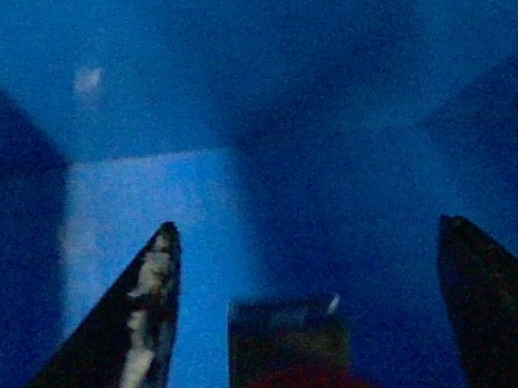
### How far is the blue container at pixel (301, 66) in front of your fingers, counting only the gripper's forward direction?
about 0.218m

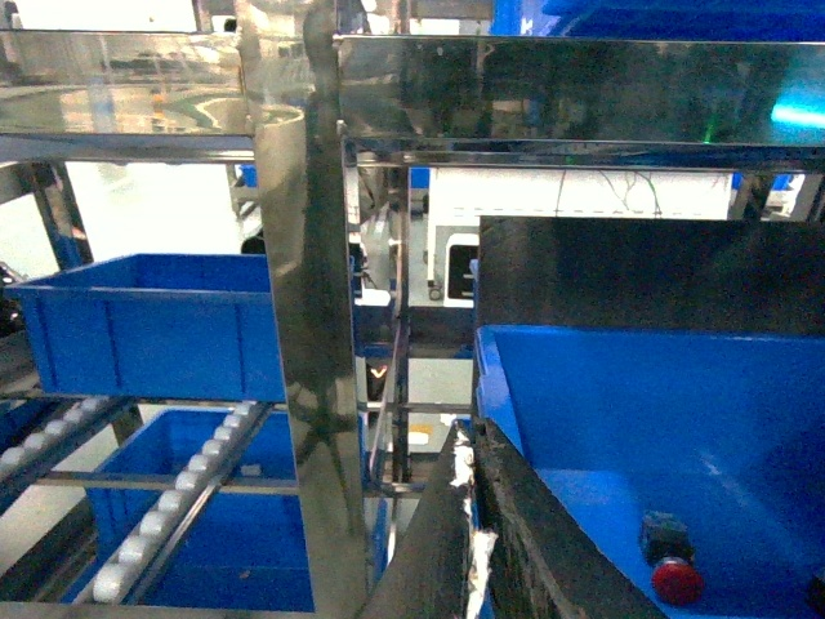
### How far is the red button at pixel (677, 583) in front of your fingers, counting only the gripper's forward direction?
about 0.172m

